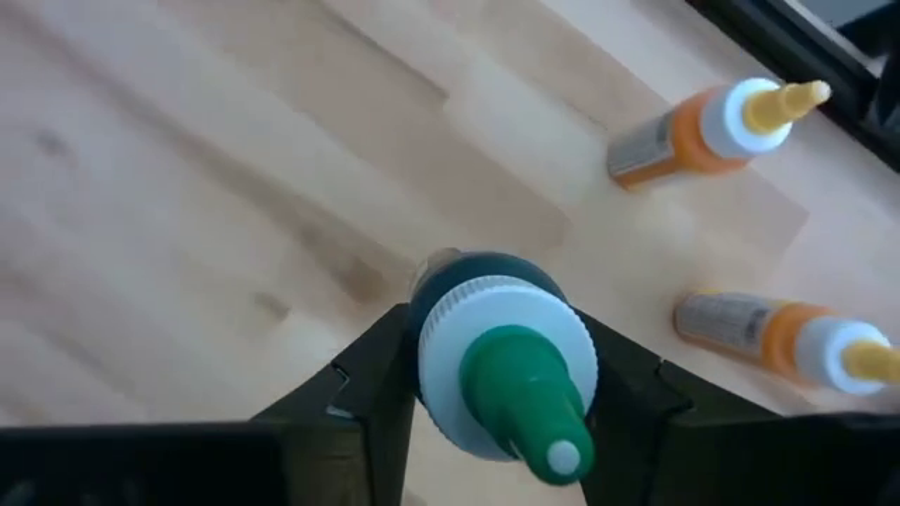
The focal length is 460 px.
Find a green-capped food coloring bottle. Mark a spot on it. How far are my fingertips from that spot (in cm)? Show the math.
Where the fingertips would meet: pixel (492, 328), depth ≈ 10.9 cm
Green-capped food coloring bottle: pixel (502, 367), depth ≈ 6.9 cm
Ahead = object depth - fingertip depth = 6.9 - 10.9 = -4.0 cm
Right of the fingertips ≈ -0.2 cm
Down from the fingertips ≈ -0.1 cm
Straight-line distance = sqrt(ahead^2 + right^2 + down^2) = sqrt((-4.0)^2 + (-0.2)^2 + (-0.1)^2) = 4.0 cm
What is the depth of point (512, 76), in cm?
25.6
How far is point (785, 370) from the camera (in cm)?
18.4
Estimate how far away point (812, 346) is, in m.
0.17
